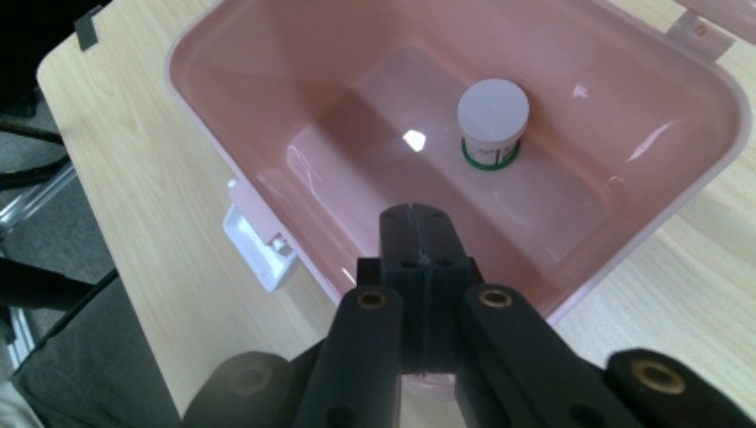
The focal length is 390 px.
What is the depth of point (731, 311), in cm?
22.0
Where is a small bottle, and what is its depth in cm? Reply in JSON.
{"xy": [494, 107], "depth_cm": 22.8}
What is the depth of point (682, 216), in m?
0.238
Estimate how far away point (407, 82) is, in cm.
30.2
